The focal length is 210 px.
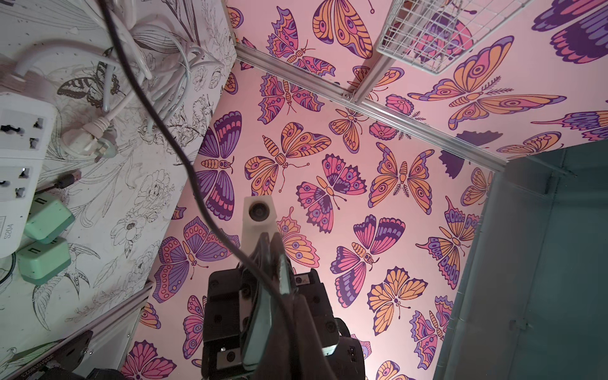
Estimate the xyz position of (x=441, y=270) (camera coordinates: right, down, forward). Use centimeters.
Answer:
(48.2, 25.8, 69.5)

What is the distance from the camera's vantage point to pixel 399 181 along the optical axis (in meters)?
0.70

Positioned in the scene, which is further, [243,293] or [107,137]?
[107,137]

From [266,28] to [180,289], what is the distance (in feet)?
2.43

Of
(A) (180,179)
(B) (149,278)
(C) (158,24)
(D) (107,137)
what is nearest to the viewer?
(D) (107,137)

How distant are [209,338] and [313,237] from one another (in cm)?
53.2

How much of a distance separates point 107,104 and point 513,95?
77.1 centimetres

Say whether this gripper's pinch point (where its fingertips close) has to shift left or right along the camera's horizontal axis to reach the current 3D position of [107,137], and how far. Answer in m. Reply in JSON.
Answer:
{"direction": "left", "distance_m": 0.257}

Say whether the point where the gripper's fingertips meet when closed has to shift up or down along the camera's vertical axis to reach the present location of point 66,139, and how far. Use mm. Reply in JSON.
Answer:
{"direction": "up", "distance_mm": 103}

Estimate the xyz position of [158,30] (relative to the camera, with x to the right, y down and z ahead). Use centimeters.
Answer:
(-20.9, -22.6, 32.9)

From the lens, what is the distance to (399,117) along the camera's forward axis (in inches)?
26.79

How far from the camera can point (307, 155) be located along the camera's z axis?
686mm

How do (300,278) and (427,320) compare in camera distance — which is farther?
(427,320)

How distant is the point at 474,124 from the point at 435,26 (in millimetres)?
347

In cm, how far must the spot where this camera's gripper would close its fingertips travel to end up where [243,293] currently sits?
8.4

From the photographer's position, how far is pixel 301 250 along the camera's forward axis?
26.48 inches

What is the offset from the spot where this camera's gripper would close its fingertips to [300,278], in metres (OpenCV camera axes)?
(0.005, 0.029, 0.101)

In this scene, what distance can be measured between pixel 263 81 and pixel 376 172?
1.512 ft

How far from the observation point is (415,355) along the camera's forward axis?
676 mm

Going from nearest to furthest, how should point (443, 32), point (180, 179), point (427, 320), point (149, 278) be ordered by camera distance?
point (443, 32), point (180, 179), point (149, 278), point (427, 320)

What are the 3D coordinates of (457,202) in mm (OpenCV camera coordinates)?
(545, 50, 709)

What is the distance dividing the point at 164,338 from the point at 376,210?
2.446 ft

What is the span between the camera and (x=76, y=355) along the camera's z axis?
410 millimetres

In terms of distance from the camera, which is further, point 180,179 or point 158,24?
point 180,179

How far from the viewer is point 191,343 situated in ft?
2.11

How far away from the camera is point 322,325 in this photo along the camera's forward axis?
0.07 metres

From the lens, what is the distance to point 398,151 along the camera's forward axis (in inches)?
27.63
